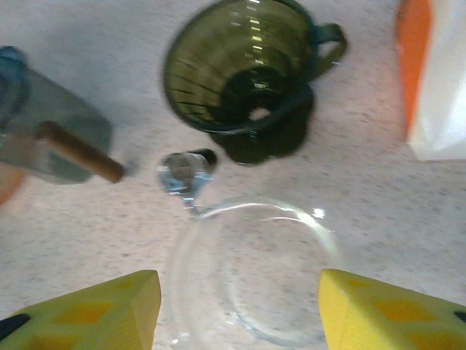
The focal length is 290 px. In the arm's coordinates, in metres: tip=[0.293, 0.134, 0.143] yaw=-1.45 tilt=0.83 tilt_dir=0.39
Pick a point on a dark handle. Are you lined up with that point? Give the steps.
Dark handle: pixel (329, 33)
Spot straight below the gripper: (287, 278)
Error right in the picture ≈ 0.045 m
Error up in the picture ≈ 0.145 m
Picture right, in the arm's axes = (cos(yaw), sin(yaw)) = (cos(-1.45), sin(-1.45)) = (0.121, -0.993)
Picture up, in the arm's axes = (-sin(yaw), cos(yaw)) = (0.993, 0.121)
Move = error right × picture right + error up × picture up = 0.045 × (0.121, -0.993) + 0.145 × (0.993, 0.121) = (0.149, -0.027) m
Goal = tip + move = (0.293, 0.134) + (0.149, -0.027) = (0.442, 0.107) m
Distance to move = √(0.149² + (-0.027)²) = 0.151 m
Lined up (within 0.02 m)? 0.151 ≥ 0.02, so no
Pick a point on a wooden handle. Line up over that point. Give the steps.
Wooden handle: pixel (62, 141)
Spot straight below the gripper: (287, 278)
Error right in the picture ≈ -0.145 m
Error up in the picture ≈ 0.094 m
Picture right, in the arm's axes = (cos(yaw), sin(yaw)) = (cos(-1.45), sin(-1.45)) = (0.121, -0.993)
Picture up, in the arm's axes = (-sin(yaw), cos(yaw)) = (0.993, 0.121)
Move = error right × picture right + error up × picture up = -0.145 × (0.121, -0.993) + 0.094 × (0.993, 0.121) = (0.076, 0.155) m
Goal = tip + move = (0.293, 0.134) + (0.076, 0.155) = (0.369, 0.289) m
Distance to move = √(0.076² + 0.155²) = 0.173 m
Lined up before the move (within 0.02 m)? 0.173 ≥ 0.02, so no
